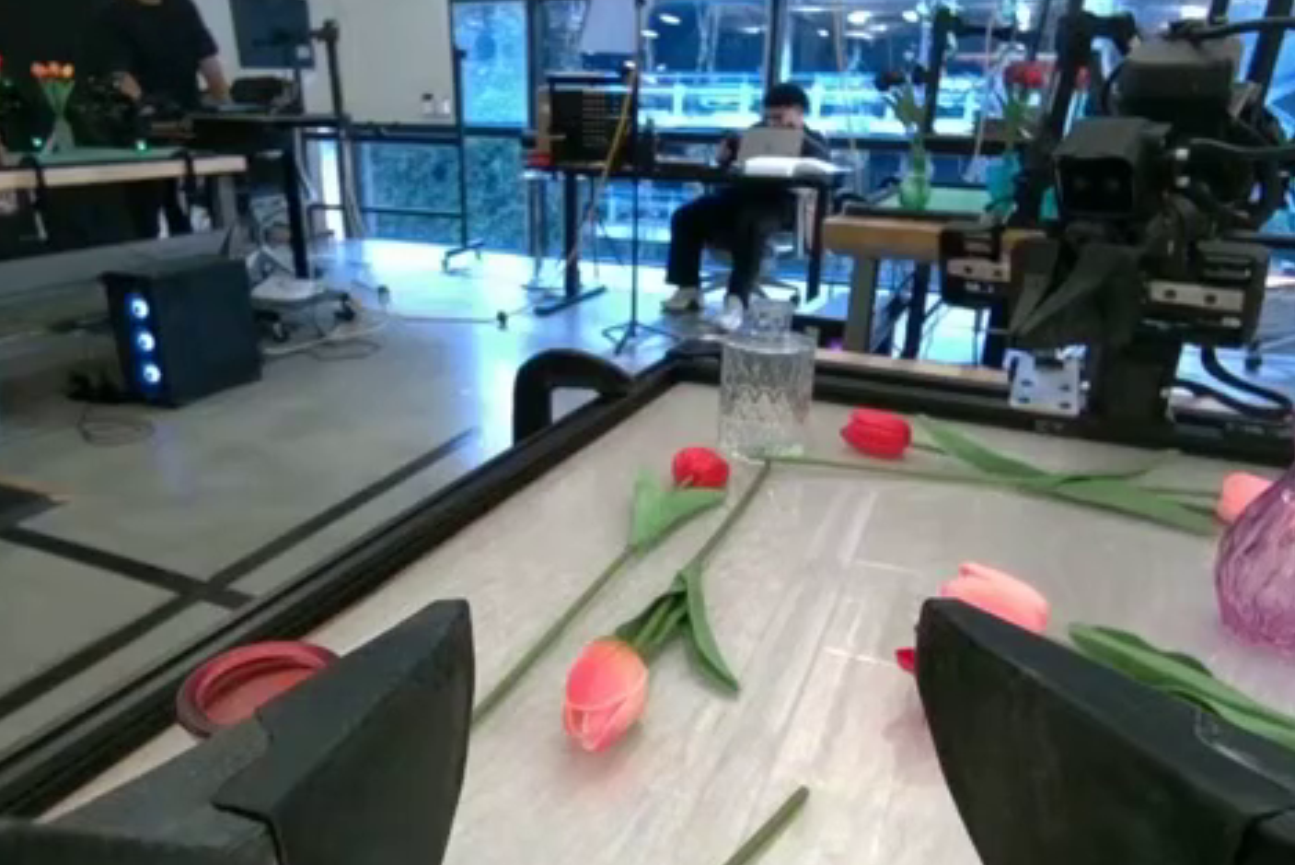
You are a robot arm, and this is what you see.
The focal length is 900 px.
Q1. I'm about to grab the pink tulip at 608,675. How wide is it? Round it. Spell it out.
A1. Four centimetres

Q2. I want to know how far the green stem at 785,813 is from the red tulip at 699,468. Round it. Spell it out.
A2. Twenty-nine centimetres

